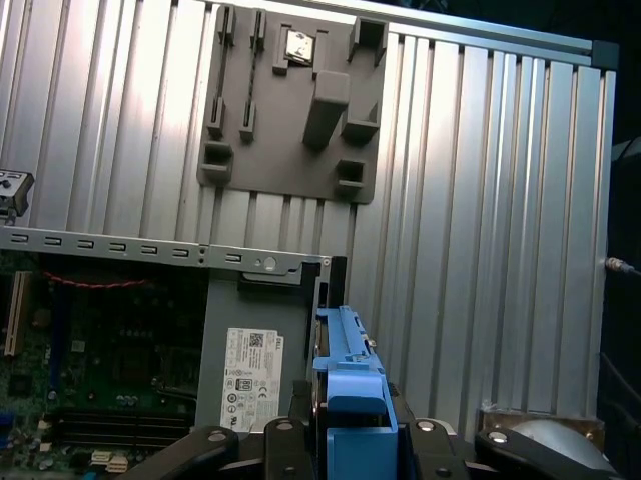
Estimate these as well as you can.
Q: If I'm looking through this camera, how far away is point (139,320) (millimetres)?
A: ~422 mm
Q: Of the two, point (238,274) and point (83,340), which one is farther back?
A: point (83,340)
Q: Along the viewing direction, how far away is point (46,343) (millimetres)?
A: ~413 mm
Q: Where along the depth axis is point (460,183), counting from the camera (millimetres)?
A: ~490 mm
Q: Need depth of point (223,81) from the camera. Use millimetres.
A: ~458 mm
Q: Compute the depth of point (47,156) in camera coordinates. Use millimetres.
A: ~440 mm
Q: Can you measure point (83,340) to point (47,156) (millimetres)?
A: ~210 mm
